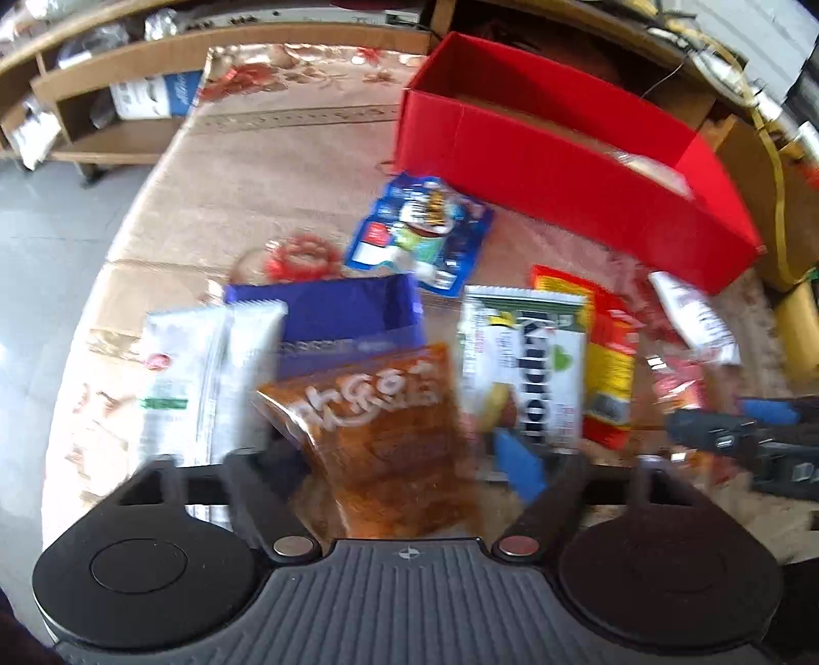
Prompt: Is the blue cartoon packet at pixel (425, 229)'s width under 9.7 centimeters? Return a boolean.
Response: True

Prompt: Compute the depth of the red box in camera coordinates. Answer in cm. Number only.
Response: 19.1

